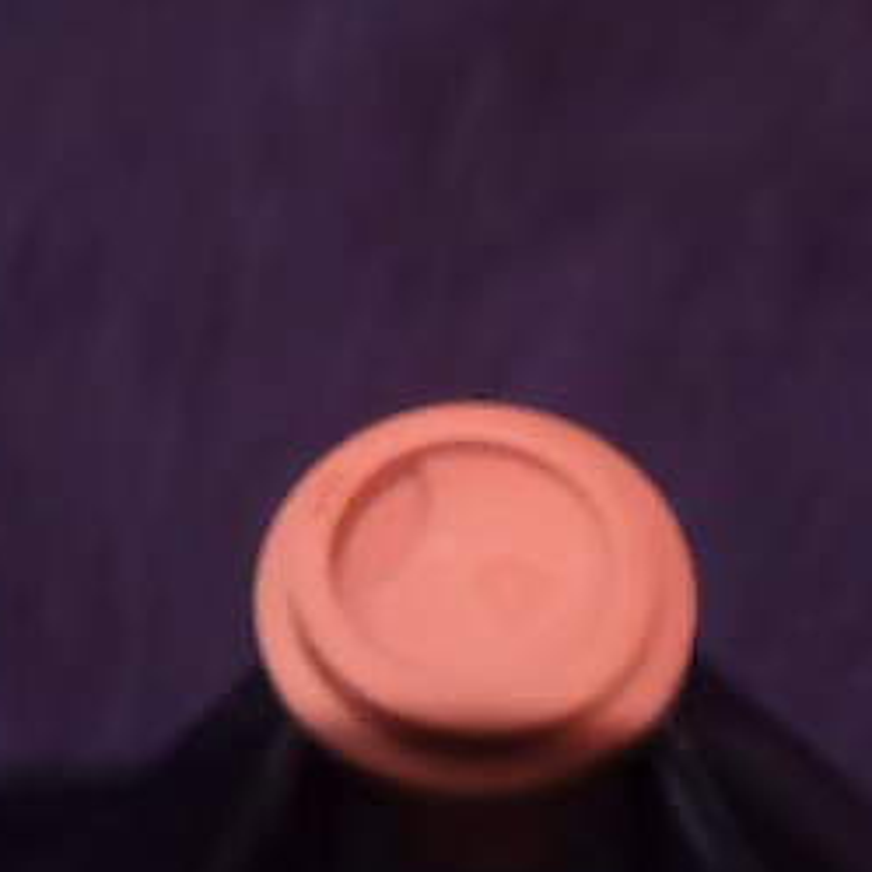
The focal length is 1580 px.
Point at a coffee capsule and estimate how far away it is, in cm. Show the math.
Pixel: (478, 590)
Edges: (253, 600), (695, 600)
Span in pixels = 695 - 253 = 442 px
Real span ≈ 2.7 cm
Depth = focal length · real span / span in pixels = 1580 · 2.7 / 442 = 9.7 cm
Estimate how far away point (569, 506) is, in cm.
9.8
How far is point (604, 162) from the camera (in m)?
0.19
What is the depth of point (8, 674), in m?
0.15
